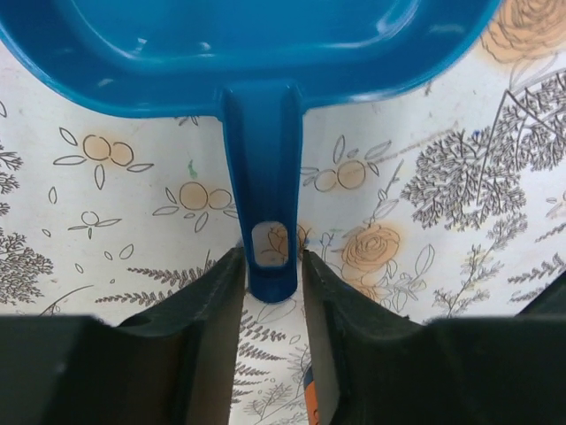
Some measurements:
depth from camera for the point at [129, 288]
6 inches
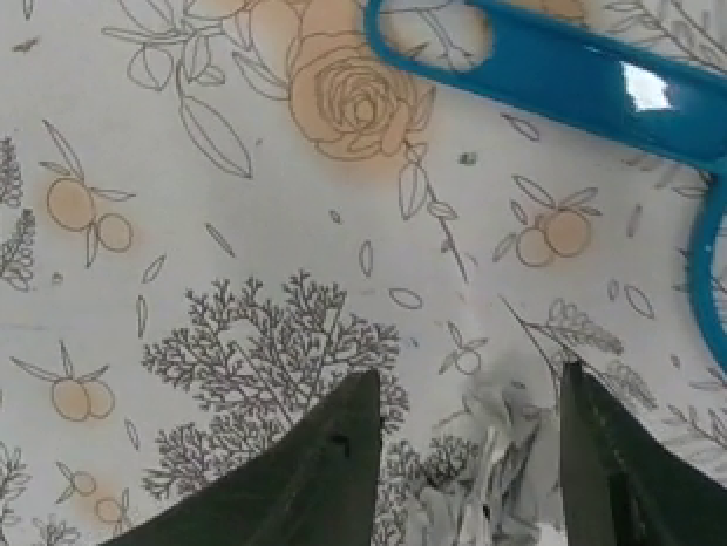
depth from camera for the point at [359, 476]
5 inches
